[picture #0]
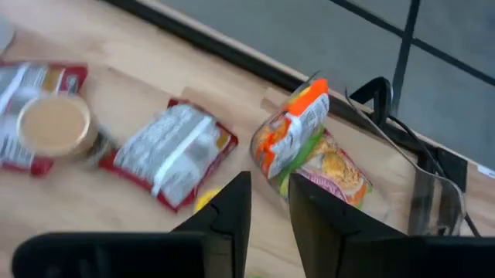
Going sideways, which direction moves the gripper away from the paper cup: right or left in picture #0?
right

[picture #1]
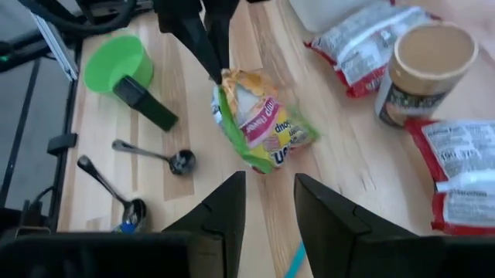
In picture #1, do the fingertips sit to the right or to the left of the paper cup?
left

